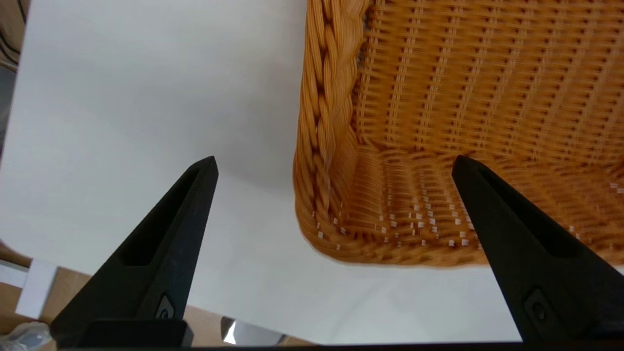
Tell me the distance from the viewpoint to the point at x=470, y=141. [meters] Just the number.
0.22
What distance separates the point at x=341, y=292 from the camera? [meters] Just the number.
0.28
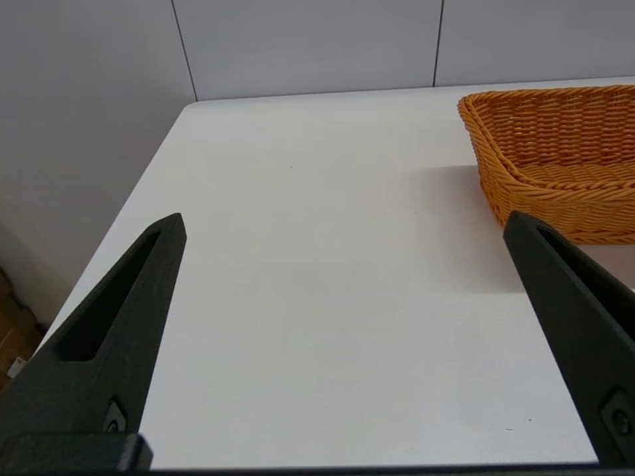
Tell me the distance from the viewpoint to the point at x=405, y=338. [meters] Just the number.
0.33
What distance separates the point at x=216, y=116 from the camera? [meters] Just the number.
0.68
